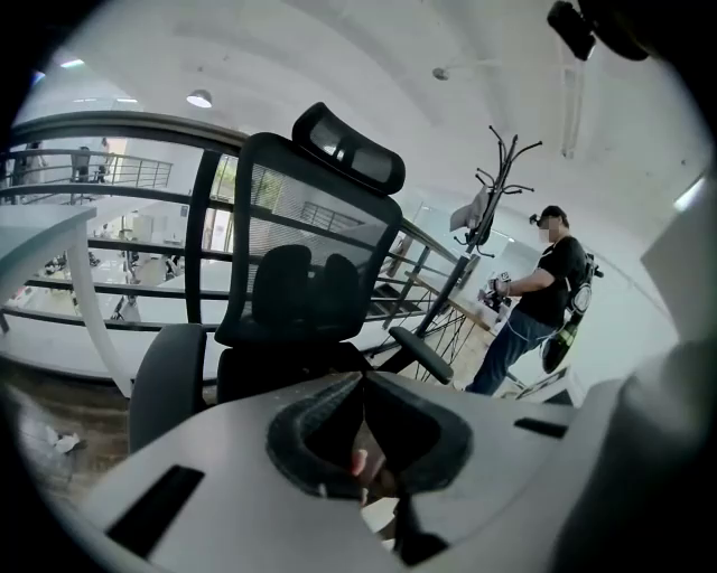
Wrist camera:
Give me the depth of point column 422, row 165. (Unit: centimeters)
293.0 centimeters.
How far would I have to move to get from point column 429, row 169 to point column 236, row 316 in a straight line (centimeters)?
387.2 centimeters.
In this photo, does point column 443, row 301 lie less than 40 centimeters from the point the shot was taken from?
Nope.
